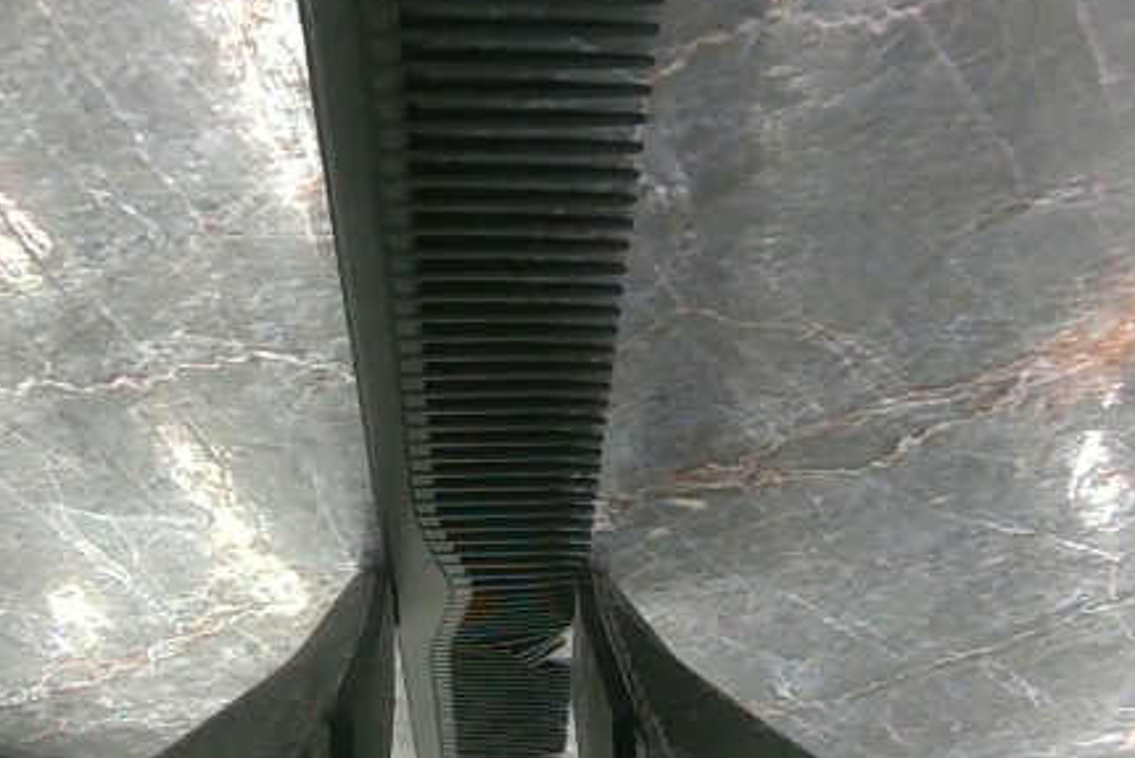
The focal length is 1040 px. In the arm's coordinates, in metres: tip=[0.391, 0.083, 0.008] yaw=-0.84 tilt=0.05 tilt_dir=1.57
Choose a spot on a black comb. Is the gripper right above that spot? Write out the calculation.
Black comb: pixel (481, 62)
Where the gripper would land: (488, 593)
Offset right in the image ≈ 0.001 m
Offset up in the image ≈ 0.082 m
Image right, in the arm's axes = (cos(yaw), sin(yaw)) = (cos(-0.84), sin(-0.84)) = (0.667, -0.745)
Image up, in the arm's axes = (-sin(yaw), cos(yaw)) = (0.745, 0.667)
Move = offset right · image right + offset up · image up = 0.001 · (0.667, -0.745) + 0.082 · (0.745, 0.667) = (0.062, 0.054) m
Target = tip + move = (0.391, 0.083) + (0.062, 0.054) = (0.453, 0.137) m
Length of the move = √(0.062² + 0.054²) = 0.082 m
Lined up (within 0.02 m)? 0.082 ≥ 0.02, so no
